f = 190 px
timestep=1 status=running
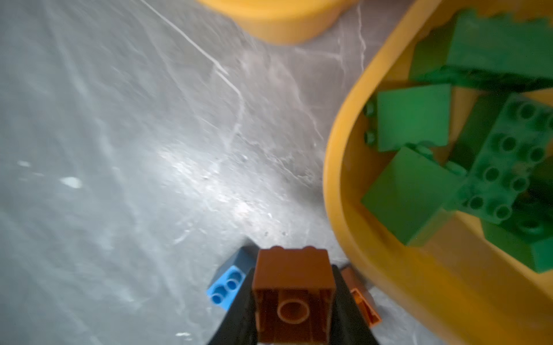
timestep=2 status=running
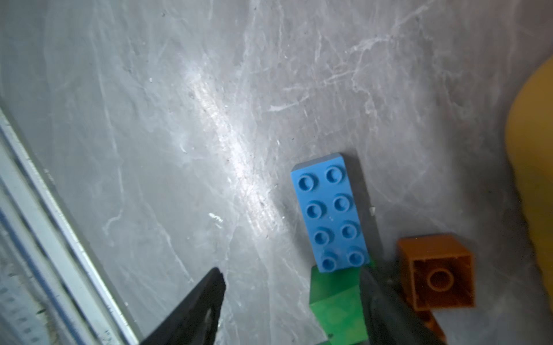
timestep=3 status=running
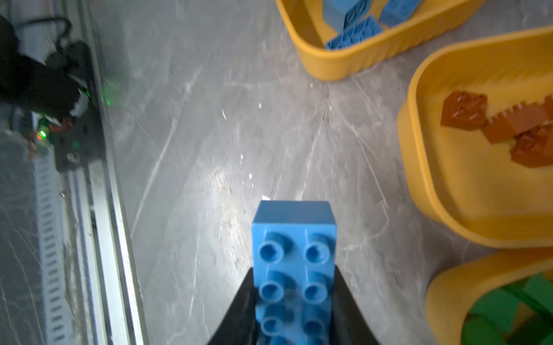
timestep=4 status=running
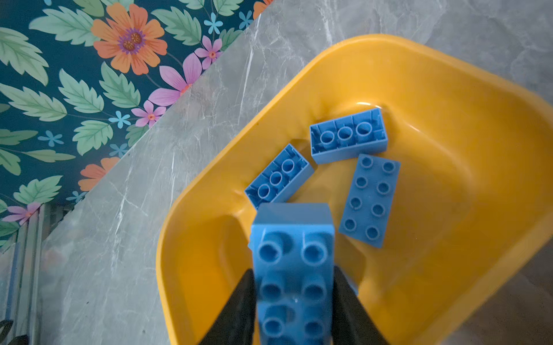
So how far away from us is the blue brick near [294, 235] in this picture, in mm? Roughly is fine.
About 72 mm
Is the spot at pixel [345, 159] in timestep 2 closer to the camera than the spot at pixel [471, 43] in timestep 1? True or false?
False
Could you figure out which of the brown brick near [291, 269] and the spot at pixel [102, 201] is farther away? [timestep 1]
The spot at pixel [102, 201]
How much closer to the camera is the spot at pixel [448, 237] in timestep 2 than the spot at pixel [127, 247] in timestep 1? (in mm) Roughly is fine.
37 mm
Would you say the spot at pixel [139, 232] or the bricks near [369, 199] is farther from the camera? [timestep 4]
The spot at pixel [139, 232]
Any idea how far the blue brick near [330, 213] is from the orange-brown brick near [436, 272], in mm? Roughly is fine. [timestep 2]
About 70 mm
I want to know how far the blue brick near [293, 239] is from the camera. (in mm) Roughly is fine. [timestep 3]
About 69 mm
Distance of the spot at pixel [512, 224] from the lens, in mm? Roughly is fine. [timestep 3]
About 182 mm
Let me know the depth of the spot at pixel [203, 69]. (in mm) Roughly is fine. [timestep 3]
About 285 mm
